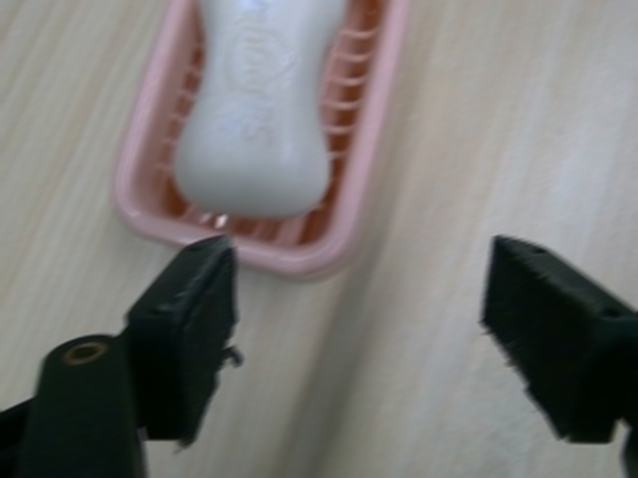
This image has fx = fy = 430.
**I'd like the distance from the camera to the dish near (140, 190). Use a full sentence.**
Along the camera's viewing axis, the dish near (140, 190) is 15.0 centimetres out.

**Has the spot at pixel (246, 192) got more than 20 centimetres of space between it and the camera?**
no

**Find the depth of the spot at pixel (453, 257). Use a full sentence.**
The distance from the camera to the spot at pixel (453, 257) is 16.7 centimetres.

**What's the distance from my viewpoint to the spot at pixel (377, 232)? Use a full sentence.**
The spot at pixel (377, 232) appears at a camera distance of 17.0 centimetres.

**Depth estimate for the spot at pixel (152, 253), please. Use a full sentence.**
The range from the camera to the spot at pixel (152, 253) is 17.5 centimetres.

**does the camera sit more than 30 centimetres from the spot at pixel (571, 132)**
no

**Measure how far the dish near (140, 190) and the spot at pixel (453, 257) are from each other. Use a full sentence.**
distance from the dish near (140, 190) to the spot at pixel (453, 257) is roughly 11.7 centimetres

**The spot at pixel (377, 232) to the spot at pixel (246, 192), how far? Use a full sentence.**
The spot at pixel (377, 232) and the spot at pixel (246, 192) are 6.1 centimetres apart.

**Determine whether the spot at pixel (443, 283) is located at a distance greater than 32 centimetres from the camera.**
no

